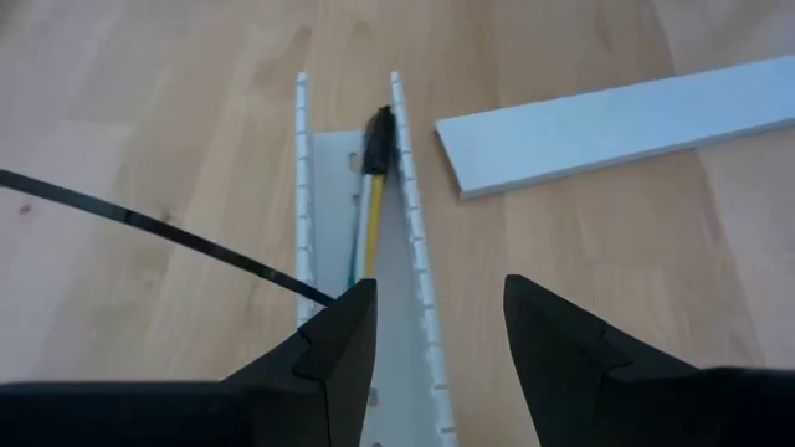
To point right at the long white slotted plastic channel, I need to shift 1 centimeter to the left and 8 centimeters down.
In this image, the slim black ziptie sits on the gripper's left.
